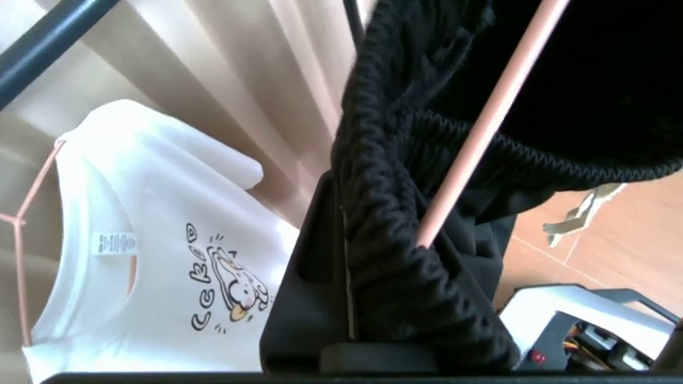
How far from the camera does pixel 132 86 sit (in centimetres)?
53.6

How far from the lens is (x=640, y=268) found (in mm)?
1125

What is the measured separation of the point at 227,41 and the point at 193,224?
0.349 meters

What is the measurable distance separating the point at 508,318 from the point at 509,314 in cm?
1.5

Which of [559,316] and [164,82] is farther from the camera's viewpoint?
[559,316]

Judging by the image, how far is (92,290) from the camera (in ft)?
1.107

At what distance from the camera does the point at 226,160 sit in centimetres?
63.2

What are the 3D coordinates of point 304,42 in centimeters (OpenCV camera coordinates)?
(-7.5, -34.7, 79.7)

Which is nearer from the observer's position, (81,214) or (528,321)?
(81,214)

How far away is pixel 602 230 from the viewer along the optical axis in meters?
1.201

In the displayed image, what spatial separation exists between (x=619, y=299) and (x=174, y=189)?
1.097 m

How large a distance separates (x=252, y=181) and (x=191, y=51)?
0.874 feet

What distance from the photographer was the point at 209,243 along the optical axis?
2.011ft

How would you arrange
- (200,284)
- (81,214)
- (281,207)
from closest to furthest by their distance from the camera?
(81,214) → (200,284) → (281,207)

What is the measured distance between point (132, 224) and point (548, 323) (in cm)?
99.8

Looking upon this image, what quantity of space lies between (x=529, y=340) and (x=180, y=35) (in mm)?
1057

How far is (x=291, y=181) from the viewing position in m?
1.016

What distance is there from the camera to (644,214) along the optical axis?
3.883 ft

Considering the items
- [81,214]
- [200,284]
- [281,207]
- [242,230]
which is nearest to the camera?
[81,214]

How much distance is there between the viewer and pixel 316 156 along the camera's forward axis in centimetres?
107.1

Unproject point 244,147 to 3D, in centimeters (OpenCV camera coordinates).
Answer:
(-20.9, -10.2, 78.7)

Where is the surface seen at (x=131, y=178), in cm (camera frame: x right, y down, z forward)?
(-25.2, -1.7, 42.3)

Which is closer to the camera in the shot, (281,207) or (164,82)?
(164,82)
